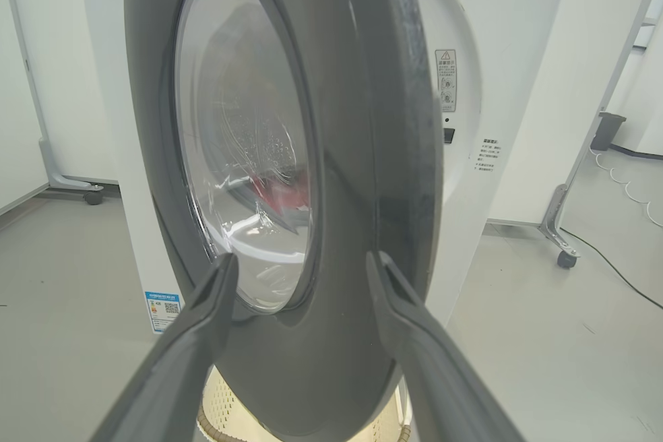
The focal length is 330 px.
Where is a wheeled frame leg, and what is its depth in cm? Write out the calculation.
Location: (566, 259)
Edge pixels: (551, 198), (563, 267)
Size in the image = √((563 - 551)² + (267 - 198)²) = 70 px
Physical size ≈ 23.1 cm
Depth = focal length · physical size / size in the image = 330 · 23.1 / 70 = 108.9 cm
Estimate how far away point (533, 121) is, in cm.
97.8
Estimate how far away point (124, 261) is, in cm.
79.1
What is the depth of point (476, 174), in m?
0.464
